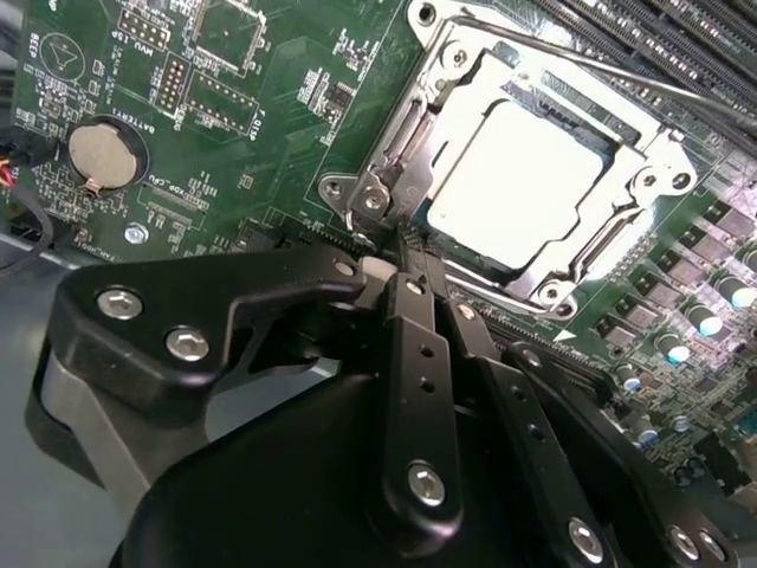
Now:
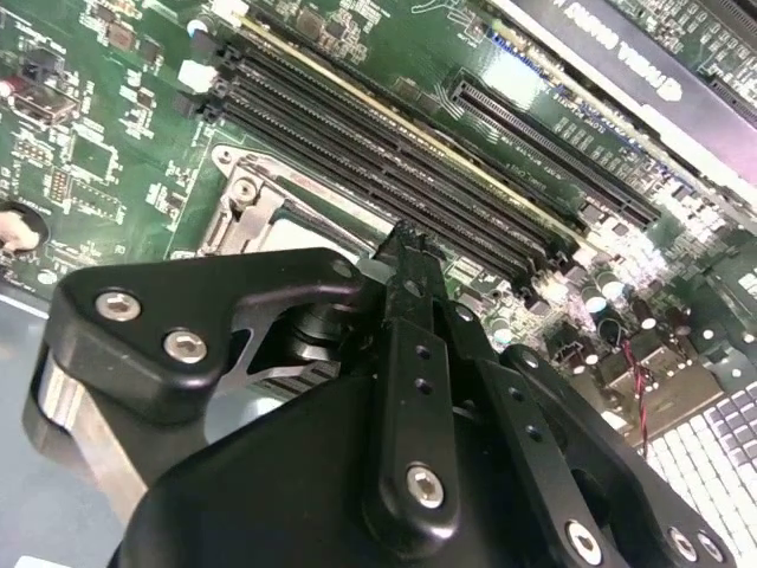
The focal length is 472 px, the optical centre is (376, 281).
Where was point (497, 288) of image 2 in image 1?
out of view
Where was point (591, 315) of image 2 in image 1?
out of view
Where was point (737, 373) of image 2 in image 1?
out of view
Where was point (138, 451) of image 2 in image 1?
on the gripper
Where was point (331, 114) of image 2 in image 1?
out of view
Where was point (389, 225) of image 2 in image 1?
[643, 112]
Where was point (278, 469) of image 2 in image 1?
on the gripper
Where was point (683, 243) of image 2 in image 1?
out of view
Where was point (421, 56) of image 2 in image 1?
out of view
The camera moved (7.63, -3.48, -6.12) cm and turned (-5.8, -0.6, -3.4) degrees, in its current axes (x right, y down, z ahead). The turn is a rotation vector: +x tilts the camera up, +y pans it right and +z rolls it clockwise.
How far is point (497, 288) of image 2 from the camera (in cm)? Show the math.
Same point in image 1: out of view, so can't triangulate
Depth by eye ~ 20.5 cm
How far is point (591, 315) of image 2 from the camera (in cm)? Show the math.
Same point in image 1: out of view, so can't triangulate
Depth by eye ~ 20.8 cm
